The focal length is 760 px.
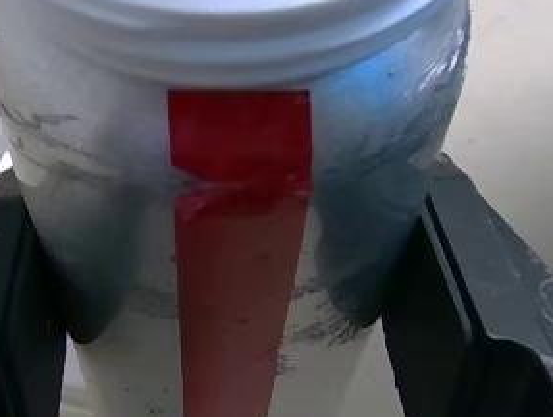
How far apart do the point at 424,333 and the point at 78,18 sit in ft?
0.18

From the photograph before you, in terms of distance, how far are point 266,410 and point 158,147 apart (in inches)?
2.09

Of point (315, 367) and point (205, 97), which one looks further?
point (315, 367)

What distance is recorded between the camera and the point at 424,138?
0.08m

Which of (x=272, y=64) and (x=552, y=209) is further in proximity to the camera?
(x=552, y=209)

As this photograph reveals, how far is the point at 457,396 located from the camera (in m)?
0.09

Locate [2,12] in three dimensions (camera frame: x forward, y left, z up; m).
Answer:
(0.068, 0.026, 0.018)

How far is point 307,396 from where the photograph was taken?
0.364 ft

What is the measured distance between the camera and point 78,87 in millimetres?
66

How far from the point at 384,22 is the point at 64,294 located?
5.5cm

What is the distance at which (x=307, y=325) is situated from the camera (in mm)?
93

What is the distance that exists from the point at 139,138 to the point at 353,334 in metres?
0.05

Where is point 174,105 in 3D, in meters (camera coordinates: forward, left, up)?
(0.064, 0.009, 0.009)

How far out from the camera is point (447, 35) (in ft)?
0.24

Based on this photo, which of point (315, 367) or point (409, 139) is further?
point (315, 367)

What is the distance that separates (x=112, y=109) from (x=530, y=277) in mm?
51

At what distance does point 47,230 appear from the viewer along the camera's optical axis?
0.09 meters

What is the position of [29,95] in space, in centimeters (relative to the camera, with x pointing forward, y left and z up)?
(6.9, 2.3, 1.1)

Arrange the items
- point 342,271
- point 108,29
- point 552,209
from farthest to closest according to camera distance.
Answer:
point 552,209 > point 342,271 > point 108,29

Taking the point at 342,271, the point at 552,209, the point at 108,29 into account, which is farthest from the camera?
the point at 552,209

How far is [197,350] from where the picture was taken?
0.09 m

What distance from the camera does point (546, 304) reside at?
3.39 inches
